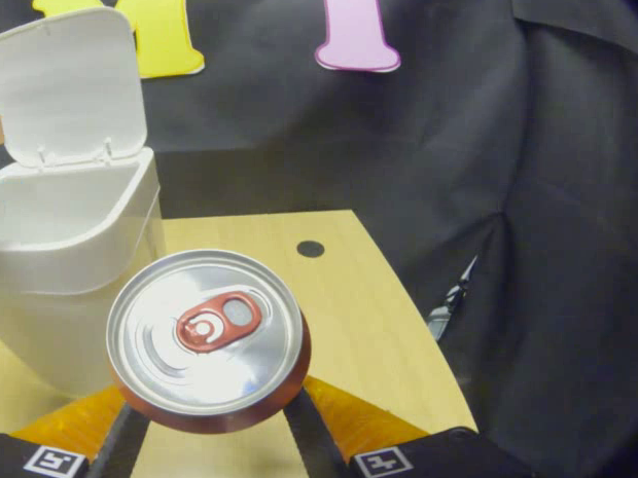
Prompt: Please tell me the depth of point (424, 265) as seen from the camera. Measure in centimeters.
Response: 87

Prompt: Please tell me the depth of the wooden desk seen at (362, 338) as seen from the camera. Measure in centimeters.
Response: 47

Prompt: Please tell me the depth of the pop can seen at (206, 338) as seen from the camera. Measure in centimeters.
Response: 9

